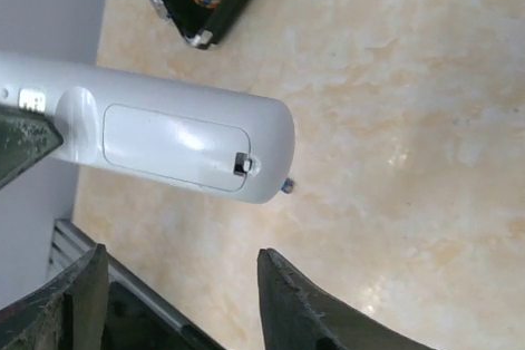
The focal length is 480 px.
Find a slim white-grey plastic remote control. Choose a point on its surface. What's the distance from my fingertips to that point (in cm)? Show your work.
Where the fingertips would meet: at (182, 256), depth ≈ 14.9 cm
Slim white-grey plastic remote control: at (167, 137), depth ≈ 19.1 cm
Ahead = object depth - fingertip depth = 19.1 - 14.9 = 4.2 cm
Right of the fingertips ≈ -0.7 cm
Down from the fingertips ≈ -4.1 cm
Distance = √(ahead² + right² + down²) = √(4.2² + (-0.7)² + (-4.1)²) = 5.9 cm
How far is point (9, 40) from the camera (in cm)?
68.4
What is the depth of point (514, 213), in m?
0.292
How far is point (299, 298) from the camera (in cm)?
10.1
